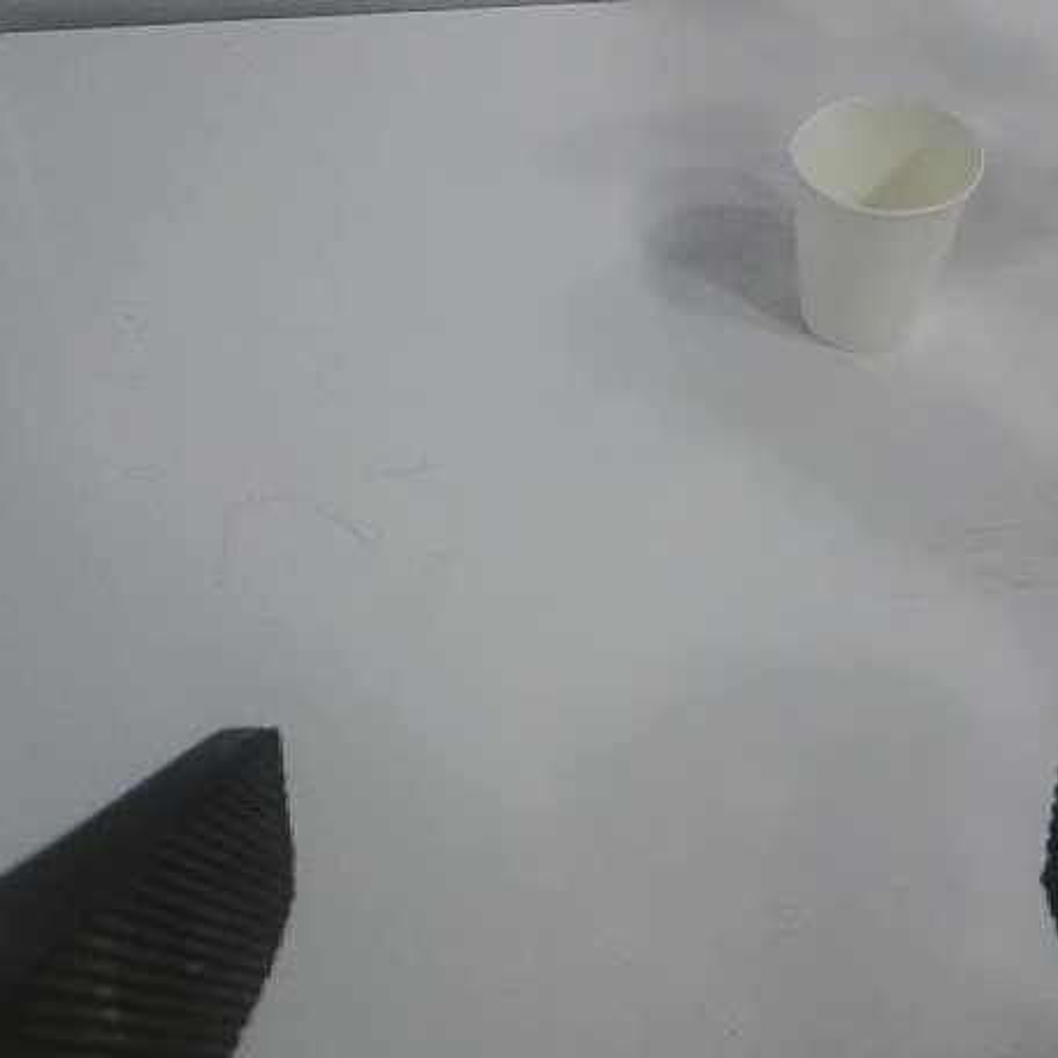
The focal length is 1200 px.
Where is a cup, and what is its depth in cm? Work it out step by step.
Pixel: (887, 168)
Endpoints: (809, 328), (912, 100)
Size in the image = sqrt((912 - 809)^2 + (328 - 100)^2) = 250 px
True size ≈ 9.7 cm
Distance = focal length * true size / size in the image = 1200 * 9.7 / 250 = 46.6 cm
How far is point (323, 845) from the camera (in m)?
0.385
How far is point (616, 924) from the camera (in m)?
0.369
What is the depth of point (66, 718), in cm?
41.2
